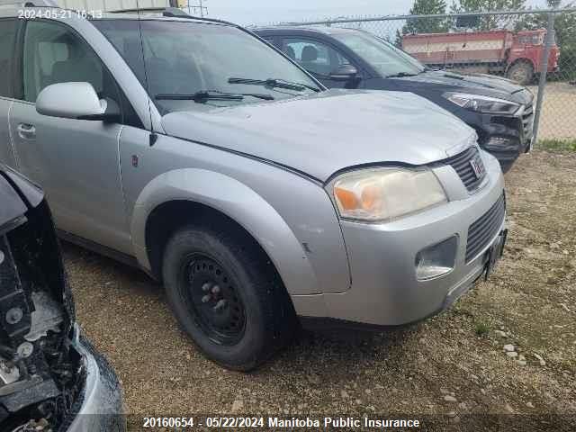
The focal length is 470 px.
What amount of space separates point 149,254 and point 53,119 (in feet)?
3.43

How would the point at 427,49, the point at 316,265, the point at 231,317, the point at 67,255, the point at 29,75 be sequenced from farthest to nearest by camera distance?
the point at 427,49
the point at 67,255
the point at 29,75
the point at 231,317
the point at 316,265

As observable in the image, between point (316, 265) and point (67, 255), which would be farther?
point (67, 255)

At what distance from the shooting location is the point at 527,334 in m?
2.66

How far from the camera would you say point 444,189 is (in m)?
2.01

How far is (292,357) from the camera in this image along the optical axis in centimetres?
250

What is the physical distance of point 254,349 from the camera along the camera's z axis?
2203mm

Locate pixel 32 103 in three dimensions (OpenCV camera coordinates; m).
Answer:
(-1.60, -0.70, 2.96)

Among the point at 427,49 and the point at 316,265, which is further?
the point at 427,49

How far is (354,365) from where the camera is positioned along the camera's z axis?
2.43m

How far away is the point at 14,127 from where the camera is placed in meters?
3.03

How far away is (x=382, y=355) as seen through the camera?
2.50 meters

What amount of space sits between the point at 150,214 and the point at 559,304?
2.50m

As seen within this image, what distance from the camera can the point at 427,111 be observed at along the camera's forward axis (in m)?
2.67

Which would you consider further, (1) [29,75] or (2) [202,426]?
(1) [29,75]

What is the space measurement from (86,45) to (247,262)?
155cm

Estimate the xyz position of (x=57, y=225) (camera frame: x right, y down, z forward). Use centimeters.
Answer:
(-155, 6, 317)

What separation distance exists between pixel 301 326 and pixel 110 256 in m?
1.42

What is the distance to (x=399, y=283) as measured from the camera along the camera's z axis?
1.81 meters

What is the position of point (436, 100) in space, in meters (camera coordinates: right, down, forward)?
(1.56, -1.21, 4.96)

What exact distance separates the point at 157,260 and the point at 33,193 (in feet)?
3.95

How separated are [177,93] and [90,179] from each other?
2.32 ft

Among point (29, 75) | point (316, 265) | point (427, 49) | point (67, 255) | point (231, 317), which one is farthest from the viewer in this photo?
point (427, 49)
